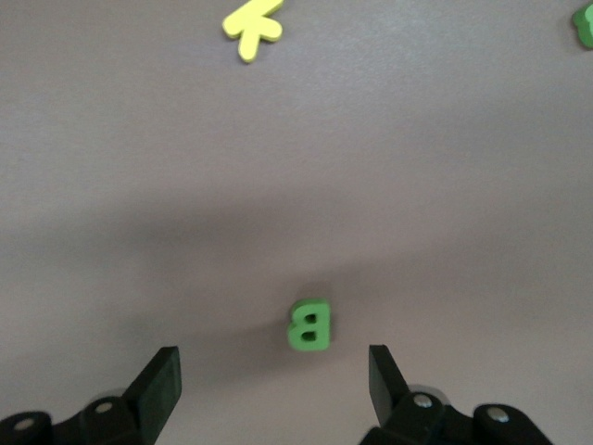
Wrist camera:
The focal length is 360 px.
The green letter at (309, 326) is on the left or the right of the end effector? right
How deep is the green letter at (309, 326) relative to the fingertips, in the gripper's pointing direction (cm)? 5.1 cm
